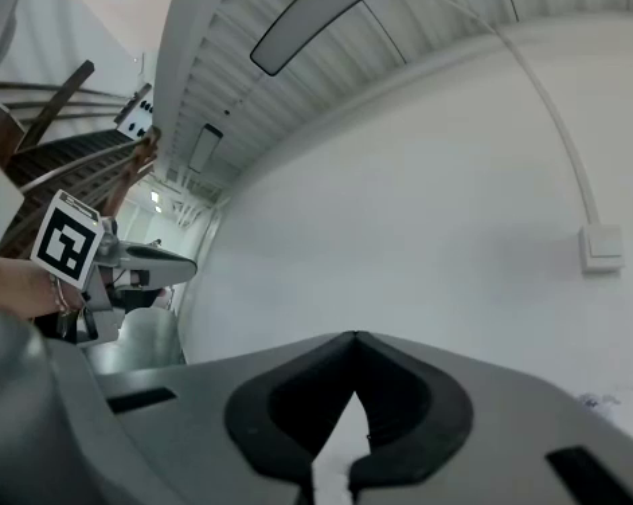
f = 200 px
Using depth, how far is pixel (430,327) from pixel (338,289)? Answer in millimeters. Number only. 340
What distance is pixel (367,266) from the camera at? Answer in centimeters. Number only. 63.1
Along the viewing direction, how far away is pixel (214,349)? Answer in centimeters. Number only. 145.0
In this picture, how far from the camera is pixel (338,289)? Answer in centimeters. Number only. 69.5
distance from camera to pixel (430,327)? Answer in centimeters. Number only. 41.9
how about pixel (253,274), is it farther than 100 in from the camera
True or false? False
